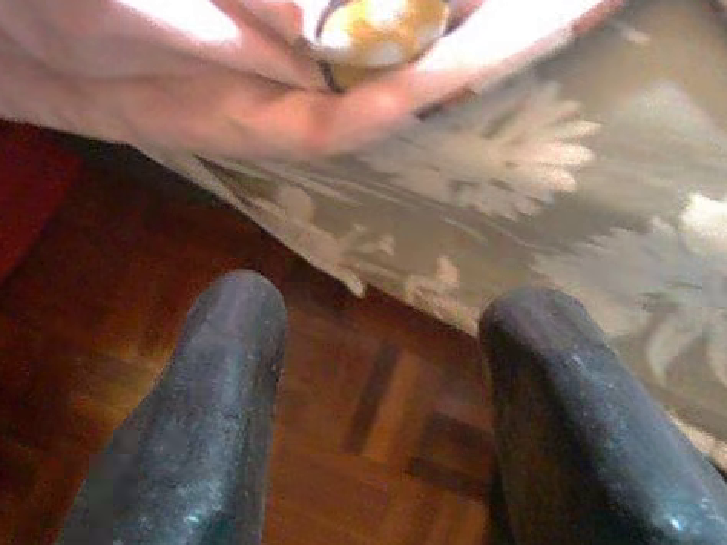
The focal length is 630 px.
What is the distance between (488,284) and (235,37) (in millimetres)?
253

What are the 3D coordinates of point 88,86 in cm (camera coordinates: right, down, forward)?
(-13.7, -9.2, 30.1)

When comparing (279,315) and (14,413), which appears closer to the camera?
(279,315)

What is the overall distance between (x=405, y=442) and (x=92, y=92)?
47.9 cm

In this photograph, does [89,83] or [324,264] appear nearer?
[89,83]

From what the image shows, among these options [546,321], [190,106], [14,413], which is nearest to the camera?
[546,321]

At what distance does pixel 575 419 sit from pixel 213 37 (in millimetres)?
225

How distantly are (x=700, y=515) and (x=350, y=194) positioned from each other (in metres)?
0.334

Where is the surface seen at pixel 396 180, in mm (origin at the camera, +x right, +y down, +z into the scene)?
(18, -51, 343)

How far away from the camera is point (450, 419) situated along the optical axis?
2.150ft

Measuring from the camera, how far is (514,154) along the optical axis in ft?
0.946

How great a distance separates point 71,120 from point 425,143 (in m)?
0.188

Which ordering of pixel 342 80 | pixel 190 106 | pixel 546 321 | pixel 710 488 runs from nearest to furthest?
pixel 710 488, pixel 546 321, pixel 342 80, pixel 190 106

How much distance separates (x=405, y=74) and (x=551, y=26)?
0.056 meters

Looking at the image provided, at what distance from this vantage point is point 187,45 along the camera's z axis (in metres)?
0.250

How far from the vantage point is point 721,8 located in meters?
0.253

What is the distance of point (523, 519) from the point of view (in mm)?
83

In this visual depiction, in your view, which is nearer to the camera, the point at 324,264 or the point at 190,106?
the point at 190,106

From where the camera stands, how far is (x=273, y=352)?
0.278 feet

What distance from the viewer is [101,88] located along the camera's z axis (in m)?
0.298

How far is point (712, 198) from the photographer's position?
0.916 feet

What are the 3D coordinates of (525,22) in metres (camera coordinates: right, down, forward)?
(0.060, -0.092, 0.231)

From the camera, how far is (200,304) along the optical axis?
89 mm
